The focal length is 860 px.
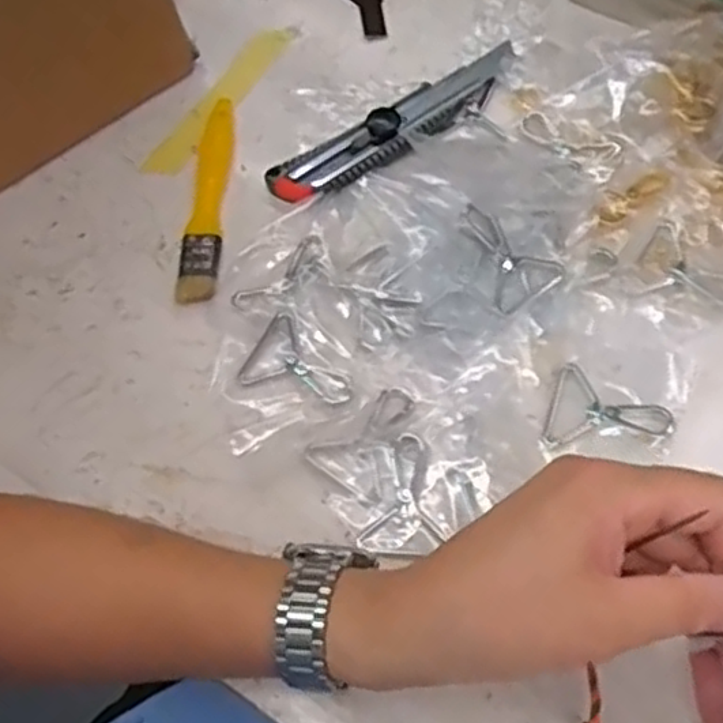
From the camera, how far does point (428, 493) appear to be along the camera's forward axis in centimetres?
43.9

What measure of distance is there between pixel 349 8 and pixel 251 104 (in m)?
0.101

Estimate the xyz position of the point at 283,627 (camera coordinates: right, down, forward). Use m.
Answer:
(-0.031, 0.105, 0.337)

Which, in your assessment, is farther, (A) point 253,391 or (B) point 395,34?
(B) point 395,34

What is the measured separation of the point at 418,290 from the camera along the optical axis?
474mm

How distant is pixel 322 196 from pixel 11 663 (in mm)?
298

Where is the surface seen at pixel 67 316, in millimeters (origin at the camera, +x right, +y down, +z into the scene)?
(-171, -26, 507)

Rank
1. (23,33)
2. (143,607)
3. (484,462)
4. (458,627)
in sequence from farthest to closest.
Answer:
(23,33) → (484,462) → (143,607) → (458,627)

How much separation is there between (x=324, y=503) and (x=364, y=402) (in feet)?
0.193

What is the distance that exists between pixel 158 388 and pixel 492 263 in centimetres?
19.7

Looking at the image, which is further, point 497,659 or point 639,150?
point 639,150

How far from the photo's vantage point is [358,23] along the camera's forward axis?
23.33 inches

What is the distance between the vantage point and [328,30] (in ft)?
1.963

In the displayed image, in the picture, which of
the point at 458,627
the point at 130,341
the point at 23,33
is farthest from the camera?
the point at 23,33

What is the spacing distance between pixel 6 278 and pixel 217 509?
0.203 meters

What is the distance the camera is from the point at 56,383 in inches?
19.05

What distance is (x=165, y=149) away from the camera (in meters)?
0.562

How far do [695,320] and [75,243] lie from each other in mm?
367

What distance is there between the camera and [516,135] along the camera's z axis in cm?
53.5

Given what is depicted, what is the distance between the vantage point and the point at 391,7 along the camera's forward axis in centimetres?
60.2

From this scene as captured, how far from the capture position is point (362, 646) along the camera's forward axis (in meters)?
0.327

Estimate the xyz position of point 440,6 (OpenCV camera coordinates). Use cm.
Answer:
(5.5, -24.6, 59.7)

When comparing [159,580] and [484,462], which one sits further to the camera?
[484,462]
